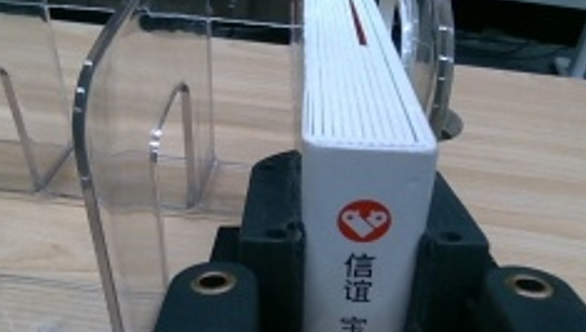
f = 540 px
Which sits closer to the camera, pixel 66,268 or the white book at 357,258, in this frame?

the white book at 357,258

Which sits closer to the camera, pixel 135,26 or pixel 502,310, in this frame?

pixel 502,310

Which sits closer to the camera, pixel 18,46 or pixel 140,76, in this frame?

pixel 140,76

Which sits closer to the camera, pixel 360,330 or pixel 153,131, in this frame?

pixel 360,330

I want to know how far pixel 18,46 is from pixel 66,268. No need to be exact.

around 10 centimetres

